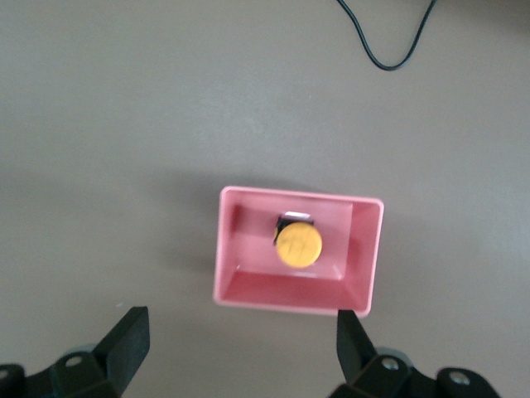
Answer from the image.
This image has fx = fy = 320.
left/right distance from the fingertips to the yellow button
(in m)
=> right by 0.039 meters
from the fingertips, is the pink bin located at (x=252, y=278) under 0.1 meters away
Yes or no?
=> no
If the hand keeps moving straight where it points, how far until the fingertips are level with the yellow button (m)?
=> 0.113 meters
